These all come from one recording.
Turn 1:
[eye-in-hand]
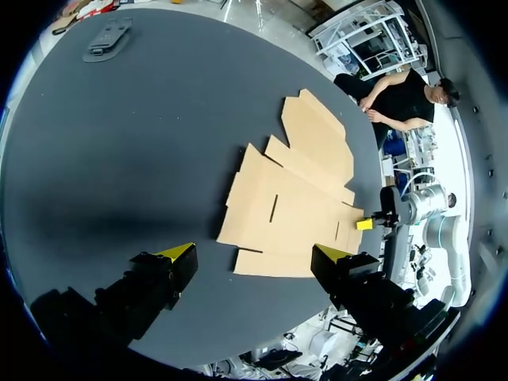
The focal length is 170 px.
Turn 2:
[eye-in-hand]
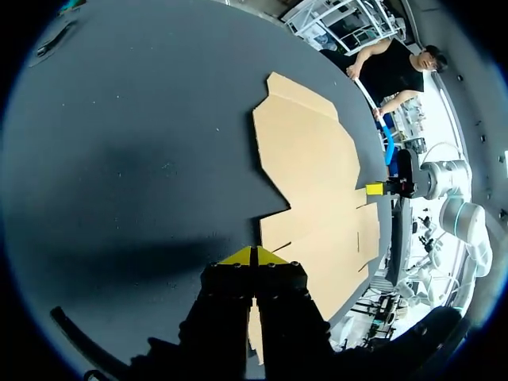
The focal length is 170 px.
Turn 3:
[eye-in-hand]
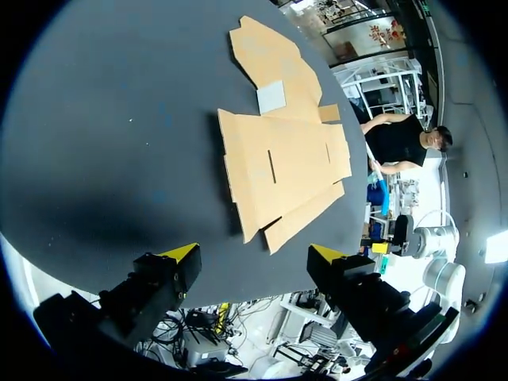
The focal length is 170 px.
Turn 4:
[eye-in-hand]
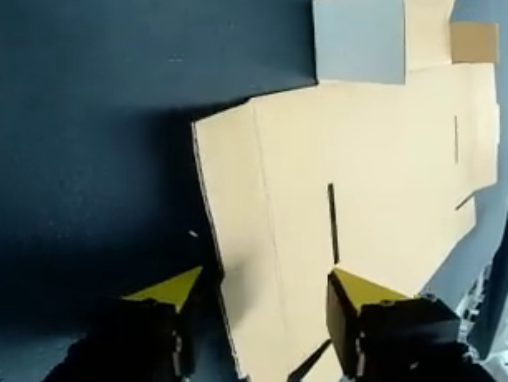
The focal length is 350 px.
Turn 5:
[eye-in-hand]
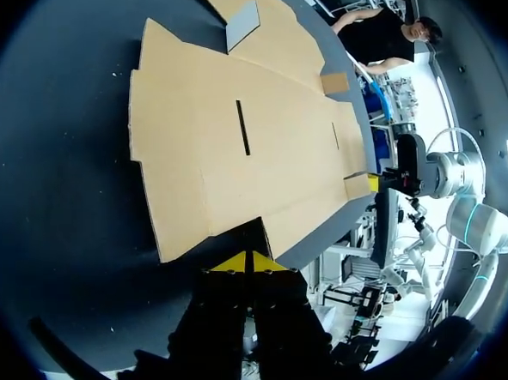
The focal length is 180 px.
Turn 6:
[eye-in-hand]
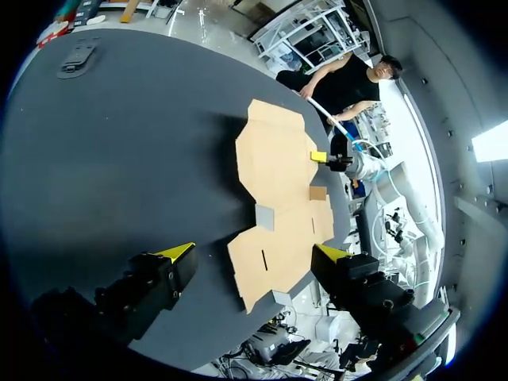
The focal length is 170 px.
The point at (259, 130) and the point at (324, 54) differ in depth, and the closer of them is the point at (259, 130).
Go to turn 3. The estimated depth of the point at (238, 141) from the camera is 17.4 cm.
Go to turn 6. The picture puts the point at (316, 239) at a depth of 42.5 cm.
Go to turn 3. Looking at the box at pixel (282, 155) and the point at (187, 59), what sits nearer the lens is the point at (187, 59).
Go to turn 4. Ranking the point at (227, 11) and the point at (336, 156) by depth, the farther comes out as the point at (336, 156).
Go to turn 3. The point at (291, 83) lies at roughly 26.1 cm from the camera.
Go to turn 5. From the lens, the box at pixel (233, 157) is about 12.2 cm away.
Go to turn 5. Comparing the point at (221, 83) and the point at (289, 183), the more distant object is the point at (289, 183).
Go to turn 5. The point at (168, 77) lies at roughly 8.5 cm from the camera.
